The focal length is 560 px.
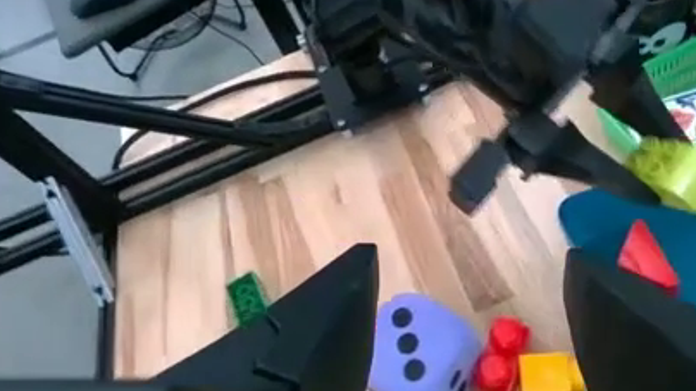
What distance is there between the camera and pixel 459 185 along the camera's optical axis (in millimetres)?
297

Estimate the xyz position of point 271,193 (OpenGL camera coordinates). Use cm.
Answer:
(-8.7, 0.3, -67.4)

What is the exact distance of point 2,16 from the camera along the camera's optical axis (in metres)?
3.261

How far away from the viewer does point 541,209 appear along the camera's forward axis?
0.538 meters

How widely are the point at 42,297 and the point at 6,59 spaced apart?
5.240 ft

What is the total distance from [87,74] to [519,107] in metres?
2.656

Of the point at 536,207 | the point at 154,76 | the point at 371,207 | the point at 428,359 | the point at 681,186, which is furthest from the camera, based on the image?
the point at 154,76

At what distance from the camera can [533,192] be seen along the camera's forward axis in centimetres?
55.2

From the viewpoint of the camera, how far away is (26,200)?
2267mm

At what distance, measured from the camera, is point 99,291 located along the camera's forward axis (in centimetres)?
66.5

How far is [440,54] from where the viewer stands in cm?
33.2

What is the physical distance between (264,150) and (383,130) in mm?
147

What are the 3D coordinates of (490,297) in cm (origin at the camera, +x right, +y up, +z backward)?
(13.2, -9.4, -50.8)

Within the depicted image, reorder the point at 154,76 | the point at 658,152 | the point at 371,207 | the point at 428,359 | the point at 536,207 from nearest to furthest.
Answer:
1. the point at 658,152
2. the point at 428,359
3. the point at 536,207
4. the point at 371,207
5. the point at 154,76

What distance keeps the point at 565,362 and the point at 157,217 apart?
0.506m

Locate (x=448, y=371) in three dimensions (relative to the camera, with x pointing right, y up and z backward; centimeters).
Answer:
(7.5, -13.0, -41.2)

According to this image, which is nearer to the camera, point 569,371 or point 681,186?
point 681,186

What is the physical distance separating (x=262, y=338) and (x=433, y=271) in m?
0.486

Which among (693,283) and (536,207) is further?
(536,207)

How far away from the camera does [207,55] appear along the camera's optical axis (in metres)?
2.435

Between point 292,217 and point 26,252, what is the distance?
34.5cm

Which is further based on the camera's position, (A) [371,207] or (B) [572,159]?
(A) [371,207]

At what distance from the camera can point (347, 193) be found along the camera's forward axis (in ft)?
2.081
